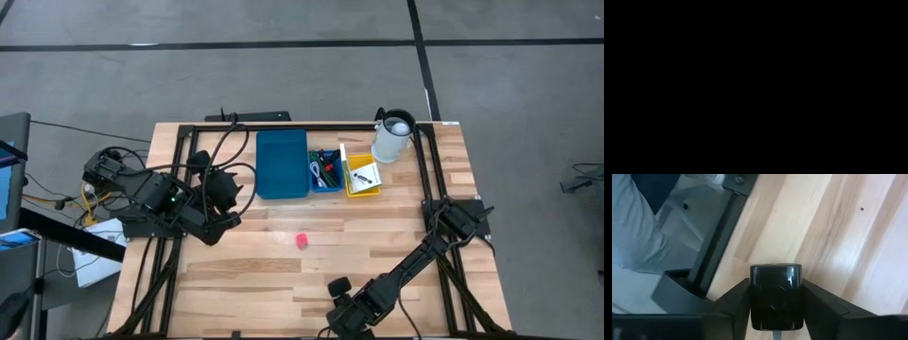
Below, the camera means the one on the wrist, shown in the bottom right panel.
Q: For my lab report, what is the width of the black block near (776, 297) (cm)?
A: 3.0
